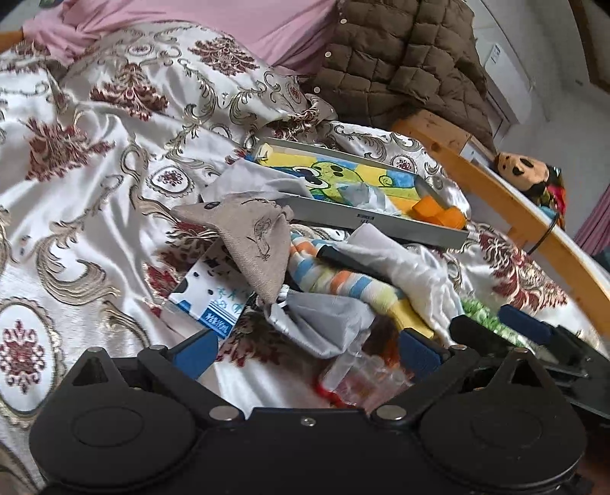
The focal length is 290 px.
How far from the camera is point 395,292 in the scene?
21.1 cm

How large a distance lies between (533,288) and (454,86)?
694mm

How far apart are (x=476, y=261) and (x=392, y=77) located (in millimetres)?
618

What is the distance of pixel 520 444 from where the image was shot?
1.50 inches

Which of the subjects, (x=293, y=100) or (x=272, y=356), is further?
(x=293, y=100)

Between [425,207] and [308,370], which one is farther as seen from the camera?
[425,207]

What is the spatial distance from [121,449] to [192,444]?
16 mm

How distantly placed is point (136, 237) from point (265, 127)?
1.435 ft

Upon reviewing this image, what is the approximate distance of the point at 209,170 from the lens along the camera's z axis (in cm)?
40.1

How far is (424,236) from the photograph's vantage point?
0.404 meters

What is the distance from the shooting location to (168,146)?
16.36 inches

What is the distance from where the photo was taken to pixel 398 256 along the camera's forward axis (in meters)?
0.226

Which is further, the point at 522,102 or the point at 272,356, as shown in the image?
the point at 522,102

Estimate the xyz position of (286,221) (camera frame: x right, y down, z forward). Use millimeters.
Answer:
(-23, -44, 303)

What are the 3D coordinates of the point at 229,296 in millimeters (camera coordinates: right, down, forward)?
(-62, 27, 218)

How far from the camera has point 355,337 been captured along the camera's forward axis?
0.652ft

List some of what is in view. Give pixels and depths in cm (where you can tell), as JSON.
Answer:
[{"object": "grey pouch", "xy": [324, 320], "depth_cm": 20.1}, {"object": "blue-and-white carton", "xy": [214, 293], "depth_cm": 21.1}, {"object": "grey tin tray", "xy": [381, 225]}, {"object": "beige drawstring pouch", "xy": [255, 236], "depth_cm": 22.9}, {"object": "white-and-blue folded cloth", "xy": [412, 266], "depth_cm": 20.9}, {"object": "striped sock", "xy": [336, 280], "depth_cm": 23.3}]

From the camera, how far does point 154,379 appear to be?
7.3cm
